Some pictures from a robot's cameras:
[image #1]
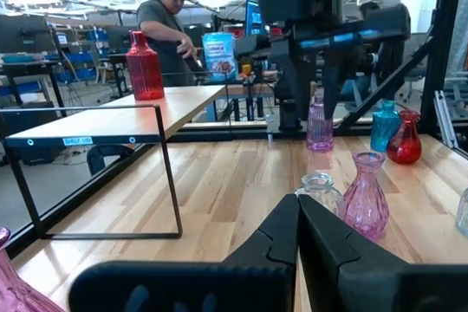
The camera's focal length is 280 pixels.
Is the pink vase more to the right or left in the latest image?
right
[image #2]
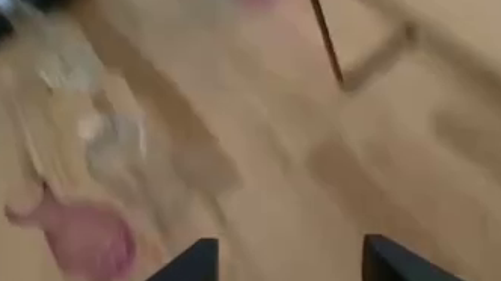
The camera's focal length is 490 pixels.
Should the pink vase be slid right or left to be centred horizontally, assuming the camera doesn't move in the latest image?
right
